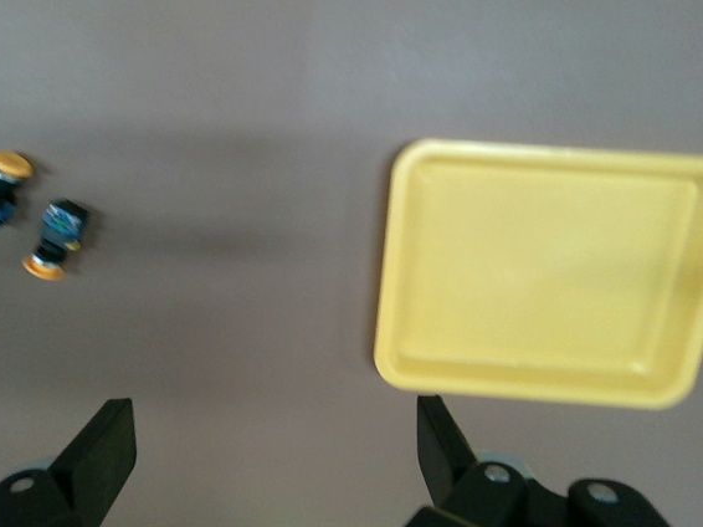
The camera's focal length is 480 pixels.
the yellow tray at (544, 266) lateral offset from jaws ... right by 262 millimetres
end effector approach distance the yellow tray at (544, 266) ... 337 millimetres
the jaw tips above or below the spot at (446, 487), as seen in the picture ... above
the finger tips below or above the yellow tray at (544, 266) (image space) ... below
